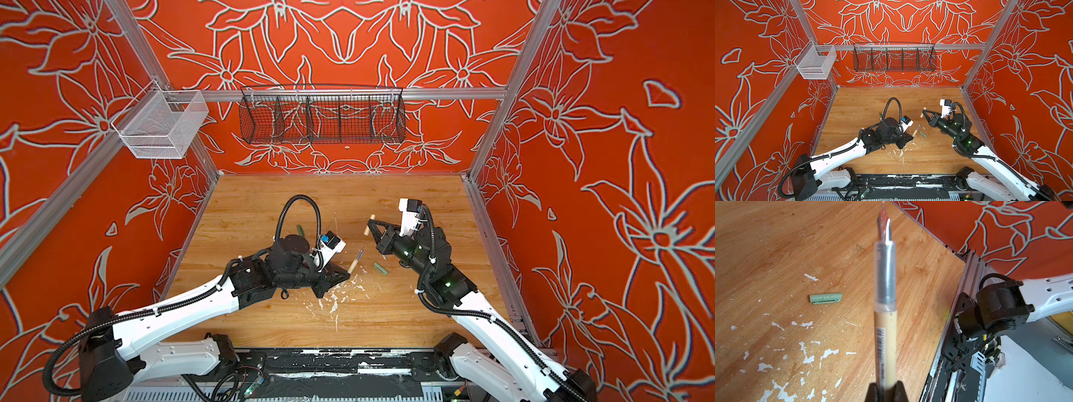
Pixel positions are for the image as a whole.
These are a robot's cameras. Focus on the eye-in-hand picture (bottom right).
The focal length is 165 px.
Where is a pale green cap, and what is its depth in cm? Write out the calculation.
Position in the image: (826, 298)
Opposite edges: (809, 300), (841, 297)
Apparent size = sqrt((841 - 809)**2 + (300 - 297)**2) = 32 px
Physical size ~ 5.7 cm
Distance from the camera = focal length * physical size / apparent size = 165 * 5.7 / 32 = 29.4 cm
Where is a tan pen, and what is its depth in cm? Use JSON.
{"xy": [885, 333], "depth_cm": 8.0}
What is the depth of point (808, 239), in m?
0.36
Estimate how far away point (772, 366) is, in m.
0.24
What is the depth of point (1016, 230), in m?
0.50
